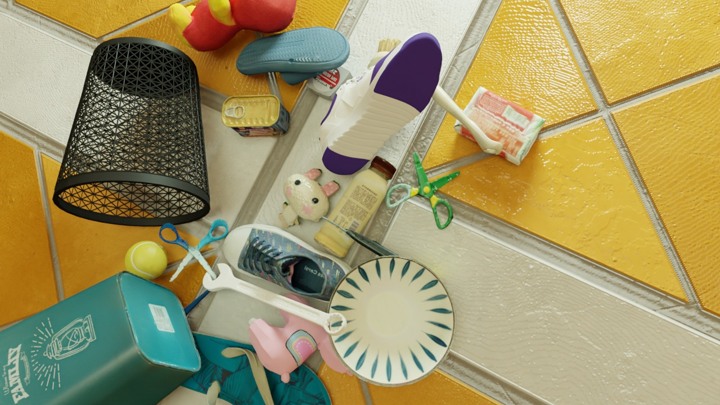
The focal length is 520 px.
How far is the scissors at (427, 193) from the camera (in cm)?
78.6
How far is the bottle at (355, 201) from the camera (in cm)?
79.1
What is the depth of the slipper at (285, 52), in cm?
85.7
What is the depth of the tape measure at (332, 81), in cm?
85.9
